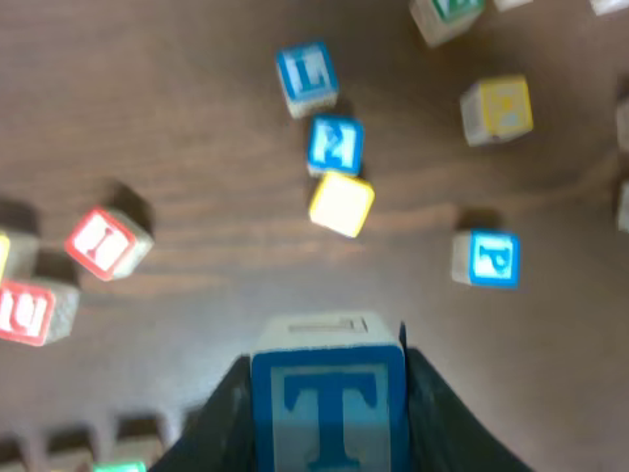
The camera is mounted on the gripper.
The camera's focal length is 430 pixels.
Depth estimate for point x=367, y=83, please. No need to be exact. Tell me briefly.
=> Somewhere near 28 centimetres.
Not the pixel distance, the real one: how far is point x=319, y=219 from point x=70, y=388? No need to be exact. Tell me briefly.
=> Looks like 19 centimetres.
How far from the camera would you say point x=451, y=363 is? No need to be exact. Tell me briefly.
=> 28 centimetres from the camera.
Distance of point x=319, y=219 from the lens? No need to be exact. Tell me briefly.
=> Depth: 25 centimetres.
Is the distance from the camera to point x=305, y=386 greater than the distance to point x=70, y=388? Write 1 for yes and 0 for no.
=> 0
how far away is point x=478, y=289 from the camera in this shot
No need to be exact. Tell me briefly.
=> 28 centimetres.
What distance is point x=515, y=403 from the camera at? No need to be exact. Tell me briefly.
=> 28 centimetres from the camera.
Estimate, in the real 3D scene, the distance from point x=478, y=289 to point x=367, y=83. No need to be exact. Tell me briefly.
=> roughly 16 centimetres
